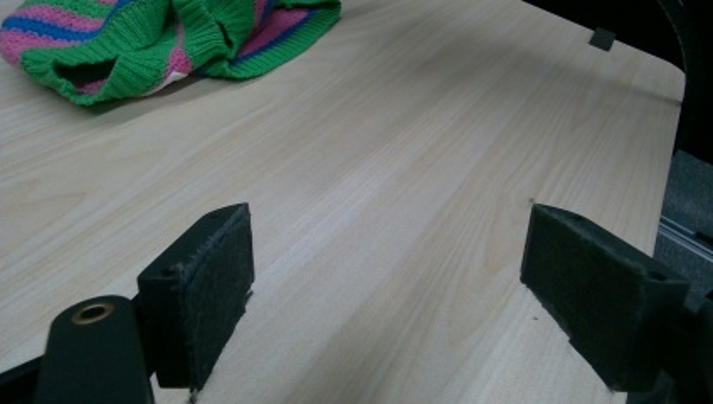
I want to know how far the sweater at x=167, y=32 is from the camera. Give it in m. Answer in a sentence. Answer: In this image, the depth of the sweater at x=167, y=32 is roughly 0.225 m.
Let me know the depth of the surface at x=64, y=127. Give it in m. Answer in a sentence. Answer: The surface at x=64, y=127 sits 0.191 m from the camera.
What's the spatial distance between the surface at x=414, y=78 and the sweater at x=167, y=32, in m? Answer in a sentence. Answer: The vector from the surface at x=414, y=78 to the sweater at x=167, y=32 has a length of 0.168 m.
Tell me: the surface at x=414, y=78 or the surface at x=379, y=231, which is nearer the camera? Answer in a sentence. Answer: Between the surface at x=414, y=78 and the surface at x=379, y=231, the one more in the foreground is the surface at x=379, y=231.
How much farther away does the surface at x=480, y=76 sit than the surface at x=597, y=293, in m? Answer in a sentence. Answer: Subtracting the depth of the surface at x=597, y=293 from that of the surface at x=480, y=76 gives 0.214 m.
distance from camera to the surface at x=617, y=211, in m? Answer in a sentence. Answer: The surface at x=617, y=211 sits 0.214 m from the camera.
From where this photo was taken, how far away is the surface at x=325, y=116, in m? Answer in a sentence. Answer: Measured from the camera, the surface at x=325, y=116 is 0.228 m away.
